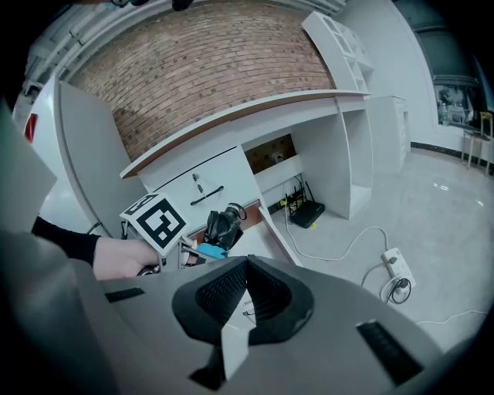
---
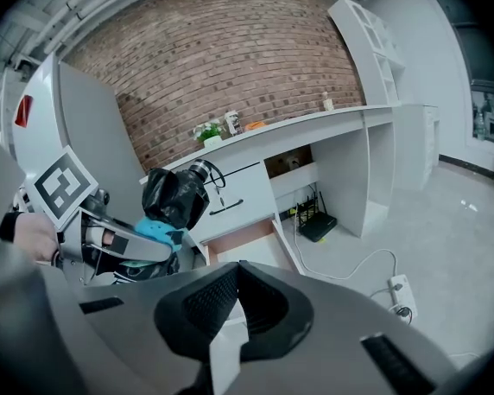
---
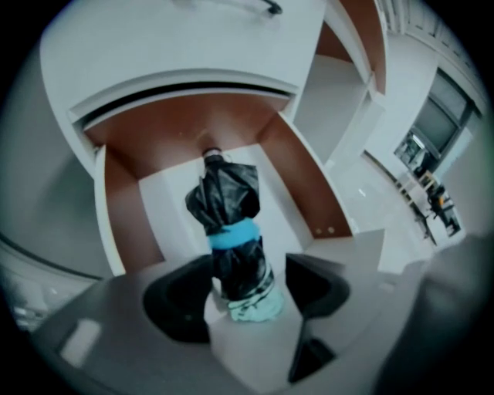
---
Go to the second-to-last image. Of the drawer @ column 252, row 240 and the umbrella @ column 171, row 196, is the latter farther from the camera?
no
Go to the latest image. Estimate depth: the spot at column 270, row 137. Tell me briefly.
9.1 inches or so.
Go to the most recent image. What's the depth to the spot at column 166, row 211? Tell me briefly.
Approximately 6.5 inches.
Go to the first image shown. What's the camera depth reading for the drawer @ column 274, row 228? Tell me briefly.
About 14.3 inches from the camera.
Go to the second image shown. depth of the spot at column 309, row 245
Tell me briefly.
About 31.0 inches.
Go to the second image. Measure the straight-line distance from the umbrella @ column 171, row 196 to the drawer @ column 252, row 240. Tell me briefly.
roughly 17.6 inches
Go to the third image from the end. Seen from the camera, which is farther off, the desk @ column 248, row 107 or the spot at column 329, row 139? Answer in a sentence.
The more distant is the spot at column 329, row 139.
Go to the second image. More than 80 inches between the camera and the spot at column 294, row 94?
no
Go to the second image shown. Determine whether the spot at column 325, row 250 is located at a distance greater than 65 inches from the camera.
no
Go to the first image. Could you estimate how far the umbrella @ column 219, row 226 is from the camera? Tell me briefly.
Estimated at 10.0 inches.
